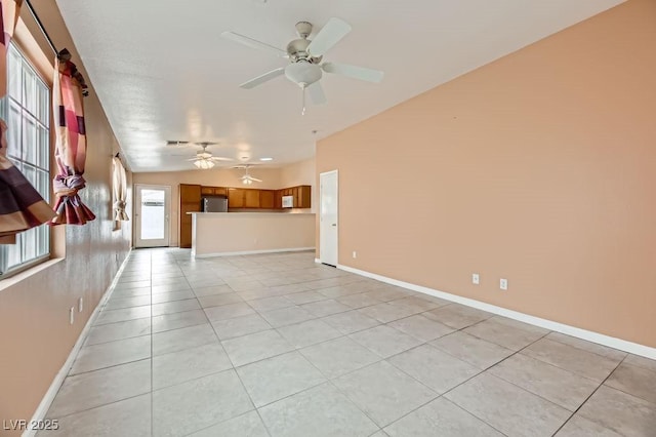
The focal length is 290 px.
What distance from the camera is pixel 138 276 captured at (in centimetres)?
495

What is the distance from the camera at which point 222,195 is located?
383 inches

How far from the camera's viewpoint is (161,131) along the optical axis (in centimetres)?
510

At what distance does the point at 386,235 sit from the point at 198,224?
479 centimetres

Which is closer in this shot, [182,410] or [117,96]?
[182,410]

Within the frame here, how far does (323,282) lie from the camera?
4.54 metres

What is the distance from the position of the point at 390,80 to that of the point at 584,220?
2.47 m

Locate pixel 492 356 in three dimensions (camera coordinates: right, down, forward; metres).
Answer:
(1.28, 1.07, 2.22)

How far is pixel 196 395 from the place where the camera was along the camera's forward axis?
5.65 feet

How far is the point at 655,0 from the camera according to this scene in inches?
85.9

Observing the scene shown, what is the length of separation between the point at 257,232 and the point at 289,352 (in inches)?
227

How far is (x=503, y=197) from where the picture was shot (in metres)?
3.07

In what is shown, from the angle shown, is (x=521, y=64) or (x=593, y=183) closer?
(x=593, y=183)

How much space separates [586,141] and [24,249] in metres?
4.23

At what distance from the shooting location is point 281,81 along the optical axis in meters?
3.40

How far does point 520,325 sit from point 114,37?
462 centimetres

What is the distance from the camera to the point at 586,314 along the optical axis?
2.53 m

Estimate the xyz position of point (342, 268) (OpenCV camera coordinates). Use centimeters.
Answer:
(29, 96, 554)

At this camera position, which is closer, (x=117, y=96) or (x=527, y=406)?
(x=527, y=406)

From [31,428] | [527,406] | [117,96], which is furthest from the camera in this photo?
[117,96]

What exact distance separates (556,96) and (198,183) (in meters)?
9.38

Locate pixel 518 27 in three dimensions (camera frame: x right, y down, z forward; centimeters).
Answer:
(170, -170, 254)

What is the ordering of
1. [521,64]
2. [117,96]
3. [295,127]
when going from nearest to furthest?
[521,64]
[117,96]
[295,127]
